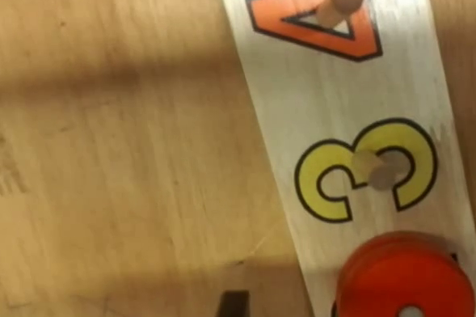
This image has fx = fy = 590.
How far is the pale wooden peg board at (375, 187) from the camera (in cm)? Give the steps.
Actual size ≈ 5.6 cm
Endpoints: (284, 206), (462, 170)
Apparent size = √((462 − 284)² + (206 − 170)²) = 182 px
Distance = focal length × actual size / apparent size = 590 × 5.6 / 182 = 18.2 cm
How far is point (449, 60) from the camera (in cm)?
17.5
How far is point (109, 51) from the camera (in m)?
0.173
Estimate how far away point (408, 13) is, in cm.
17.0
